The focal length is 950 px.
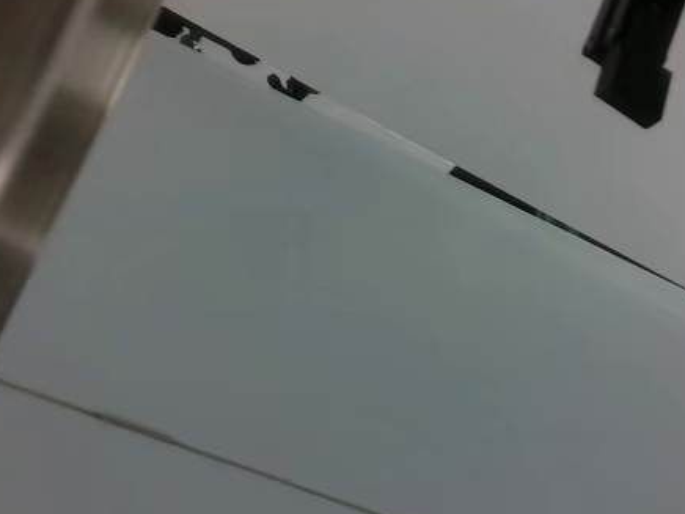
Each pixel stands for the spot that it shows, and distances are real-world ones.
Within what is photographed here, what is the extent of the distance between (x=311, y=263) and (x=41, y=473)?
0.893 ft

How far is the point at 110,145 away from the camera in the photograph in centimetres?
72.0

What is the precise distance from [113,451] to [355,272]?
0.853 ft

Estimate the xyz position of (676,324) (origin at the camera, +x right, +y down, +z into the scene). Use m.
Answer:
(0.327, 0.066, 0.922)

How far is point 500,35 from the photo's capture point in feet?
2.612

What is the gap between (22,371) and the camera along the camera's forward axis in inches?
22.26

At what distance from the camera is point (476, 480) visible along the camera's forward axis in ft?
2.188

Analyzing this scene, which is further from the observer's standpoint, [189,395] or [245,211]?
[245,211]

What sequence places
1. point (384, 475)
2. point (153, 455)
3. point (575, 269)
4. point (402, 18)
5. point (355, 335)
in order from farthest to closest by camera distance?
point (575, 269) > point (402, 18) > point (355, 335) > point (384, 475) > point (153, 455)

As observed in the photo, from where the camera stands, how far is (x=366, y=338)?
0.707m

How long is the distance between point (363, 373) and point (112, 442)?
0.636 ft

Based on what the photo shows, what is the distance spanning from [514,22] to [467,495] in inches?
15.28

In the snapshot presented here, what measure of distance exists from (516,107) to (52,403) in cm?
47.9

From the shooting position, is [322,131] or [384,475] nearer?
[384,475]

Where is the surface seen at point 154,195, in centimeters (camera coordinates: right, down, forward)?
(-13.7, -4.5, 70.5)

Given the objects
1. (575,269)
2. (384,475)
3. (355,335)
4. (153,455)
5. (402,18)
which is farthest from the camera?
(575,269)

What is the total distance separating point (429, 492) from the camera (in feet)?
2.098

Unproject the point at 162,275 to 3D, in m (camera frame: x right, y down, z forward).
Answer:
(-0.123, 0.013, 0.659)

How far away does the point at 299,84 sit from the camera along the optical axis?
2.813ft

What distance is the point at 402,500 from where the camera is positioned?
2.050 ft

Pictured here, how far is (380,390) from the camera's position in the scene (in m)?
0.680

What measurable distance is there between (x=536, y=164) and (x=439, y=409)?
292 millimetres

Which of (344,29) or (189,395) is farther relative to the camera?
(344,29)
